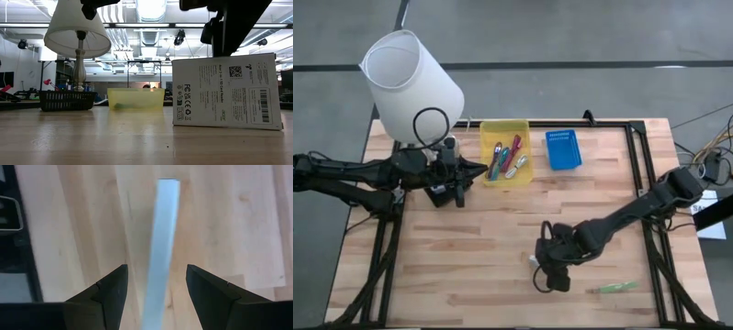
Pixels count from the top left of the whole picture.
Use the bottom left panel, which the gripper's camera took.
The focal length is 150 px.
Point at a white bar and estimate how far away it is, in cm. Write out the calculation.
Position in the image: (161, 243)
Endpoints: (149, 253), (171, 255)
Apparent size = √((171 − 149)² + (255 − 253)²) = 22 px
Actual size ≈ 1.5 cm
Depth = focal length × actual size / apparent size = 150 × 1.5 / 22 = 10.2 cm
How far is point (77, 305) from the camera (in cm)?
3.9
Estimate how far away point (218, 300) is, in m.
0.069
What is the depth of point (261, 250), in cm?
17.2
